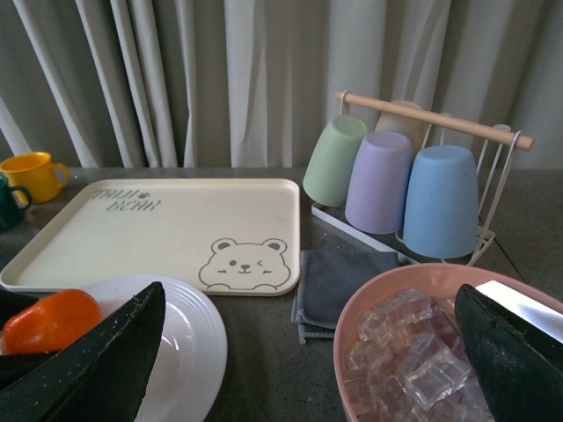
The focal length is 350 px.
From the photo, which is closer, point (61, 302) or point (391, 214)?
point (61, 302)

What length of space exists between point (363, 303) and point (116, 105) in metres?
0.566

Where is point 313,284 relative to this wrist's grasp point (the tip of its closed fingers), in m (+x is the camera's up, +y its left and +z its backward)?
(-0.058, -0.029, -0.307)

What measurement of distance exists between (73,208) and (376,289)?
20.14 inches

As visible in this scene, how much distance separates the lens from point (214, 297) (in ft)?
1.339

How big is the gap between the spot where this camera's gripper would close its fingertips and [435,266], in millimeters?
237

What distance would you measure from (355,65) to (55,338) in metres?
0.522

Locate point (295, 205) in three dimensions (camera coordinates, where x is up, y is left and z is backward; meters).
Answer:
(0.016, -0.022, -0.567)

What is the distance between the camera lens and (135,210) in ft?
1.873

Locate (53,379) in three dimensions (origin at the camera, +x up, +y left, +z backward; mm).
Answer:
(-30, 42, -64)

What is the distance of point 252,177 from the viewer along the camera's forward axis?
0.655m

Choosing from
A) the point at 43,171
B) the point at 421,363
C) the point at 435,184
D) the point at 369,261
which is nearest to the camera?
the point at 421,363

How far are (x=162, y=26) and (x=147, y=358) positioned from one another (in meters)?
0.605

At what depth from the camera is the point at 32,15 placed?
541 millimetres

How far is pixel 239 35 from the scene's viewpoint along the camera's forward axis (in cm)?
52.9

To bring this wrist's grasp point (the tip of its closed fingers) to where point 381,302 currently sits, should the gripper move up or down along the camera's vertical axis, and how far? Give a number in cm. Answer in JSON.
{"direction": "down", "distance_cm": 5.2}

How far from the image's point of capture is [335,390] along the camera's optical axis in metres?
0.310

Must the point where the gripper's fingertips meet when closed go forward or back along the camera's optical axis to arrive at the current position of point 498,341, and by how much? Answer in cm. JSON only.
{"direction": "back", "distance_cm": 1.9}

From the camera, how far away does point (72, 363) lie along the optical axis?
6.7 centimetres

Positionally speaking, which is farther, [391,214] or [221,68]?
[221,68]

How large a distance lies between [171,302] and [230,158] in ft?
1.281

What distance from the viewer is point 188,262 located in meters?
0.461

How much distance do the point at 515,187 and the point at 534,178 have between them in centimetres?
6.1

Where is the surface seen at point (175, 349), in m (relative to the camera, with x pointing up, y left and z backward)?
(-0.132, 0.104, -0.342)

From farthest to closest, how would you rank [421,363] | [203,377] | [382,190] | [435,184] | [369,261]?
1. [369,261]
2. [382,190]
3. [435,184]
4. [203,377]
5. [421,363]

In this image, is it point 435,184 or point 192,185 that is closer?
point 435,184

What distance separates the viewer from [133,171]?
0.690 meters
